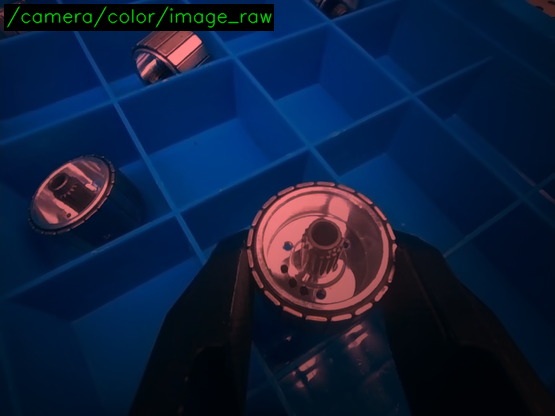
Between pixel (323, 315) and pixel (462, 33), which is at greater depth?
It would be pixel (462, 33).
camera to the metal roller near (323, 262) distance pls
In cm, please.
Maybe 8.6 centimetres.
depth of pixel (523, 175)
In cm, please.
About 15.5 centimetres.
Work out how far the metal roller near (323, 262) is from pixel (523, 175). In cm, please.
They're about 12.6 centimetres apart.
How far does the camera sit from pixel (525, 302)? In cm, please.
Looks like 12.6 centimetres.
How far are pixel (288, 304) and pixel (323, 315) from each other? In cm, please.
Looks like 0.9 centimetres.
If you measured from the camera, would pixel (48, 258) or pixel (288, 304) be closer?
It looks like pixel (288, 304) is nearer.
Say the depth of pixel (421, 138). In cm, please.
It's 13.8 centimetres away.
